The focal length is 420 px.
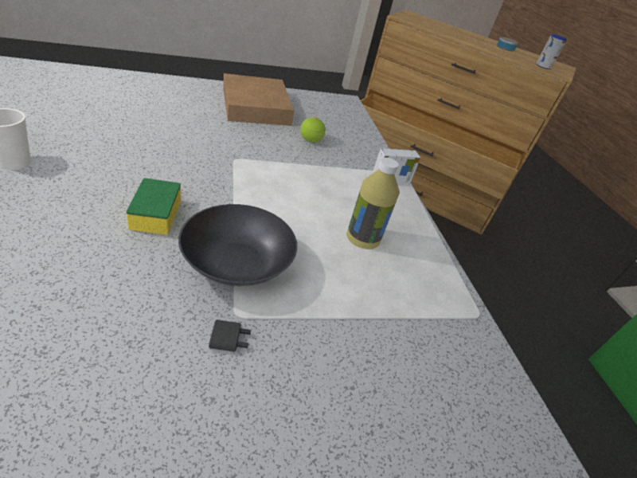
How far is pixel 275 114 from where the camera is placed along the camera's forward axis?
42.13 inches

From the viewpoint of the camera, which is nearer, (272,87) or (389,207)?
(389,207)

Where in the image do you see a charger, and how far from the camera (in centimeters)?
(227, 335), 57.5 centimeters

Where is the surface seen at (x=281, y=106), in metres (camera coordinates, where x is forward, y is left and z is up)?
(1.076, 0.094, 0.336)

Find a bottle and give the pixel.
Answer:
[374, 206]

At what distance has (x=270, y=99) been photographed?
109.5 cm

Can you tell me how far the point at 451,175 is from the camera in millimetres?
1956

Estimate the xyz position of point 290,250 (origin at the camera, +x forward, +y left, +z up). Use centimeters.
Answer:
(69.0, 4.6, -1.9)

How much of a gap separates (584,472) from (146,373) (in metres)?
0.570

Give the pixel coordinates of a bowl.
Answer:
(237, 244)

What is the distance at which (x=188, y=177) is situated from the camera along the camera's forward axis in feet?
2.786

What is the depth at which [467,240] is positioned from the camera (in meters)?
2.206

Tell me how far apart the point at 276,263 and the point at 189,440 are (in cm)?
29.4

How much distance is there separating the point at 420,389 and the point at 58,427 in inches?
17.39

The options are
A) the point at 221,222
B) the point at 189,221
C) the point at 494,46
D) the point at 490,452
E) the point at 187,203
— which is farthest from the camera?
the point at 494,46

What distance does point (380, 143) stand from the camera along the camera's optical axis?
112.9cm

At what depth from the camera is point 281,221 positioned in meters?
0.723

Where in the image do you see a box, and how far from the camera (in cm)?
(257, 100), 107.3 cm

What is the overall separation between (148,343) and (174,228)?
235 millimetres

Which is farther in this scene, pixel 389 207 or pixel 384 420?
pixel 389 207

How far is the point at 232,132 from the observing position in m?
1.017
